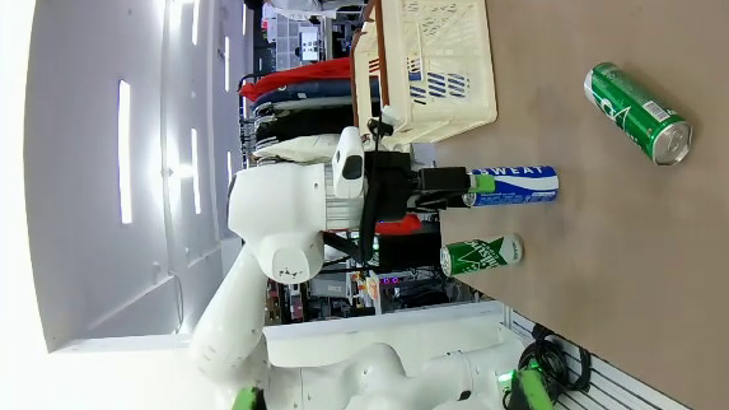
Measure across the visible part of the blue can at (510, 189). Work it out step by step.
True span ≈ 5.1 cm
Endpoints: (509, 167), (511, 204)
Span in the image = sqrt((511 - 509)^2 + (204 - 167)^2) = 37 px
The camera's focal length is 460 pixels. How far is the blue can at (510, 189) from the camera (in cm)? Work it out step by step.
Depth = focal length * true span / span in the image = 460 * 5.1 / 37 = 63.4 cm
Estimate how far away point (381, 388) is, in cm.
95.1
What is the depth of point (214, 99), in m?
5.532
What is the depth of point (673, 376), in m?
0.419
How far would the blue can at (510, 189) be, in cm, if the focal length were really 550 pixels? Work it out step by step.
Depth = focal length * true span / span in the image = 550 * 5.1 / 37 = 75.8 cm
